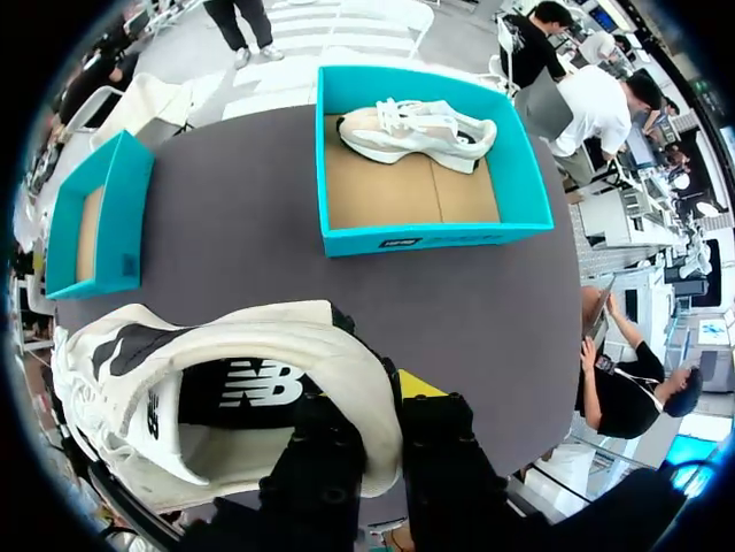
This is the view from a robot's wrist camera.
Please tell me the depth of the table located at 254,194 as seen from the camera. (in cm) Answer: around 36.3 cm
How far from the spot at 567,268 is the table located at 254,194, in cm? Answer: around 75.8 cm
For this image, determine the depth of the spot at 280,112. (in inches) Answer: around 14.7 in
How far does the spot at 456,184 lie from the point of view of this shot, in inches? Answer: around 17.4 in
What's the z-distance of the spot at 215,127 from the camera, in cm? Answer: around 34.1 cm
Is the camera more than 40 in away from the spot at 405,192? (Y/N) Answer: N
